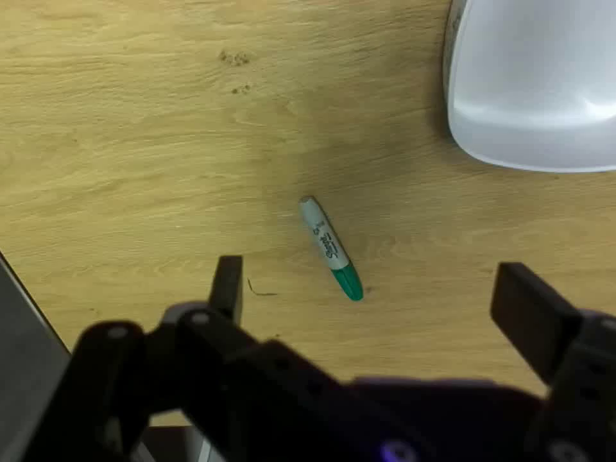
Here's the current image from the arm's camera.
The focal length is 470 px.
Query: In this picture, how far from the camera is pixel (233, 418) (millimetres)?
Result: 98
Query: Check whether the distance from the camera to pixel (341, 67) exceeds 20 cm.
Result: Yes
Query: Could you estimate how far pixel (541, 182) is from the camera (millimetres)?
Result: 443
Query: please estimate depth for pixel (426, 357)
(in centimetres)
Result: 59.4
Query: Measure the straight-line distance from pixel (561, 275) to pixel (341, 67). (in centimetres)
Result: 31.7
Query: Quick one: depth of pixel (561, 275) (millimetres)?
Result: 506
